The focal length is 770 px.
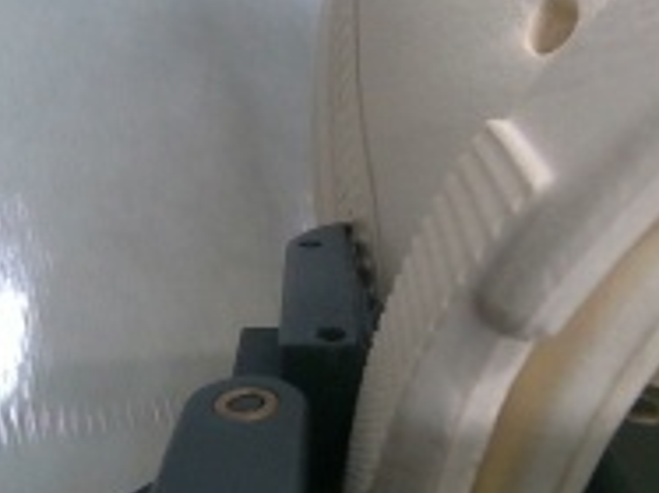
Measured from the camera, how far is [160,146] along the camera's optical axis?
0.382 metres

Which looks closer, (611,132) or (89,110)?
(611,132)

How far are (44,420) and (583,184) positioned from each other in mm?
283

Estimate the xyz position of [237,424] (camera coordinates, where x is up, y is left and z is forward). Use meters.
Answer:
(-0.018, 0.009, 0.074)

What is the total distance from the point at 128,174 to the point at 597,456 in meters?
0.325

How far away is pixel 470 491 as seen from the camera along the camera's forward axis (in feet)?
0.220

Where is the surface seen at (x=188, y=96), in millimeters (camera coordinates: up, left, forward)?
(77, 72, 405)

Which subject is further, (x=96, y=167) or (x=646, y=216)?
(x=96, y=167)

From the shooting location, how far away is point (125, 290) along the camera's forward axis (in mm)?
342

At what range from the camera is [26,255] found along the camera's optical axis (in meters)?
0.319

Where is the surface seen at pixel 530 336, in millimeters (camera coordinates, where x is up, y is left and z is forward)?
(-7, -16, 62)

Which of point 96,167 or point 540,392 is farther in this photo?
point 96,167

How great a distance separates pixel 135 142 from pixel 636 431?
1.091 feet

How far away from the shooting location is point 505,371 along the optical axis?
0.063 metres

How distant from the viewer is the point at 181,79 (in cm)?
40.5

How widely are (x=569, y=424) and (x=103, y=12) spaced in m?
0.372

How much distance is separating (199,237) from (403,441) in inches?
12.60

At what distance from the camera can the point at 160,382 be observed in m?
0.337

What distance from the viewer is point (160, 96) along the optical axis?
392mm

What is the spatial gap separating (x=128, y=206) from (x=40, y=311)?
0.069 m

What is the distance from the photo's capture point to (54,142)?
0.346 metres
